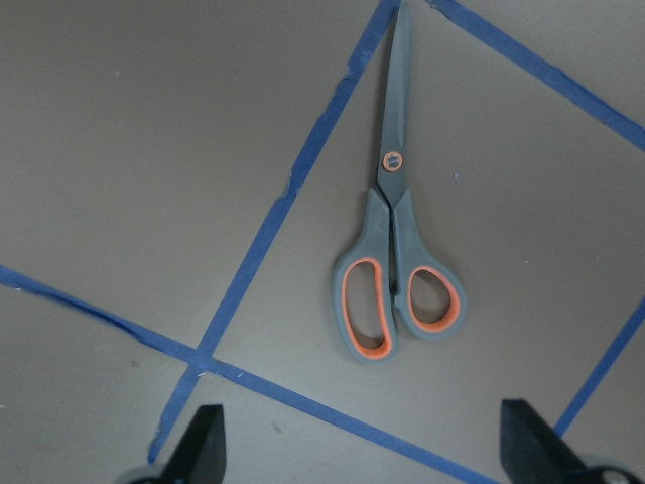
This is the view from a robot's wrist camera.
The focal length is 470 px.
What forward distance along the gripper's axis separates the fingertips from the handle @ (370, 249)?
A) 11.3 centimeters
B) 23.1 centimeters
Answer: A) 11.3 centimeters
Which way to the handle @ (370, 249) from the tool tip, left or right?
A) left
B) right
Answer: B) right
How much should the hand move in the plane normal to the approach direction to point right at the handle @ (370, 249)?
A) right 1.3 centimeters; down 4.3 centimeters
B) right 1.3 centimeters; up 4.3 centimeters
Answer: B) right 1.3 centimeters; up 4.3 centimeters
